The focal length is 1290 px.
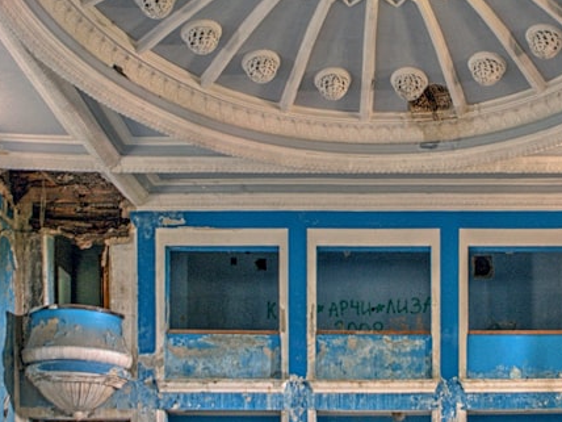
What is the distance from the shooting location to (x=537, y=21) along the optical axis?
39.8 ft

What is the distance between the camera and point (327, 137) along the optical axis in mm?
14306

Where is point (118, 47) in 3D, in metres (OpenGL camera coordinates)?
(-1.53, 1.54, -12.45)

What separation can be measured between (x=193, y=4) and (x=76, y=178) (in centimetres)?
534

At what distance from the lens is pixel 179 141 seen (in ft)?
49.2

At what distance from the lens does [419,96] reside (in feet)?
45.4

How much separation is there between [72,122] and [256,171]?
2.81m

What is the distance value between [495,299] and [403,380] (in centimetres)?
217

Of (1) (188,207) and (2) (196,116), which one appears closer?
(2) (196,116)

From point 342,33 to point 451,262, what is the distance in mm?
5006

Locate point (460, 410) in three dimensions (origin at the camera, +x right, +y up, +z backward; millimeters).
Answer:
(2297, -2562, -16395)

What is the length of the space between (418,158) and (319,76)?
5.52 feet

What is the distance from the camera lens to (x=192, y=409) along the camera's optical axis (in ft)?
54.7

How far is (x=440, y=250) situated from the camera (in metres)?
16.8

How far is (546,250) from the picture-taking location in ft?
55.4

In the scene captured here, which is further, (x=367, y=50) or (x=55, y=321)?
(x=55, y=321)

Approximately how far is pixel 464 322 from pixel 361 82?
446 centimetres

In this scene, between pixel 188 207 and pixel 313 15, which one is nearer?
pixel 313 15

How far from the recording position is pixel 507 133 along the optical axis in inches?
545

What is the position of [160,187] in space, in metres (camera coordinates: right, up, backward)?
(-1.55, 0.30, -16.94)

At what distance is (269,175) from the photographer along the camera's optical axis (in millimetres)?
16256
